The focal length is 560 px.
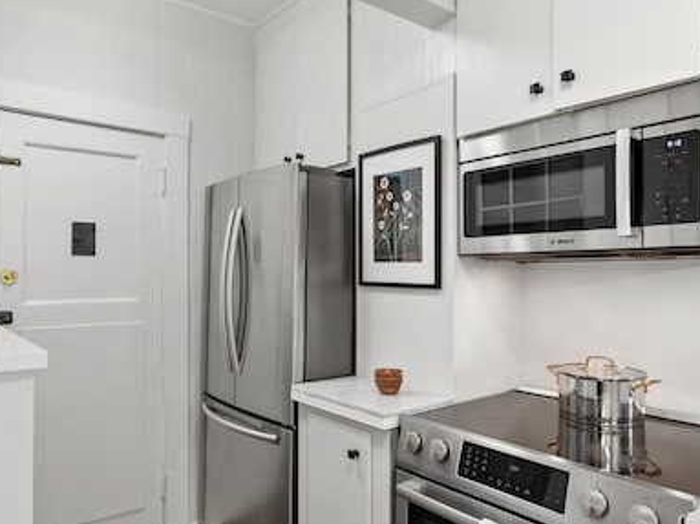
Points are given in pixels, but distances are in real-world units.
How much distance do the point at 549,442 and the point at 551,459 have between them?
0.46 ft

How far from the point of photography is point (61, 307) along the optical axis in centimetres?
255

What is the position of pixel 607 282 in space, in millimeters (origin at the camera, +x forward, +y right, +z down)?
(1964, 896, 71)

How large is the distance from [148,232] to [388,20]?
153 centimetres

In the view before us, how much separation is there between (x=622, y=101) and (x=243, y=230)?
5.23 ft

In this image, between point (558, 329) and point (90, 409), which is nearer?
point (558, 329)

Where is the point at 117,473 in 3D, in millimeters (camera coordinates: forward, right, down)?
(2681, -1127, 1030)

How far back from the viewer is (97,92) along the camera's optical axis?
106 inches

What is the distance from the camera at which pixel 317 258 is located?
233 cm

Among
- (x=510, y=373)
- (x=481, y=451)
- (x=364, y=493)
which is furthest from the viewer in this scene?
(x=510, y=373)

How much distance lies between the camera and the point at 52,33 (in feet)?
8.39

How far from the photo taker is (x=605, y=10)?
1.59 metres

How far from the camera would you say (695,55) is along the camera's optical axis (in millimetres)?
1412

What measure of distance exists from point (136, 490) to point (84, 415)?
47 cm

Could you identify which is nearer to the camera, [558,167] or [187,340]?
[558,167]

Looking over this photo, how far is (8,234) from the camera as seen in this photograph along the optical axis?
2.42 m

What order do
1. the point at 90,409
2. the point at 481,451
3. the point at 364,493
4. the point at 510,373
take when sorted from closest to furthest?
the point at 481,451 → the point at 364,493 → the point at 510,373 → the point at 90,409

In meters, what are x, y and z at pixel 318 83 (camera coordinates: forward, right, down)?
(2.69, -0.15, -0.86)

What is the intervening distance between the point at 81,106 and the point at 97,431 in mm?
1538

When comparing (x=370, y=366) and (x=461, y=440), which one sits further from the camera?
(x=370, y=366)

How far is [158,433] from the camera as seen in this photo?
2.81 metres

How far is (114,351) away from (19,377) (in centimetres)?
170

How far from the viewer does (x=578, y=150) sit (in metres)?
1.67
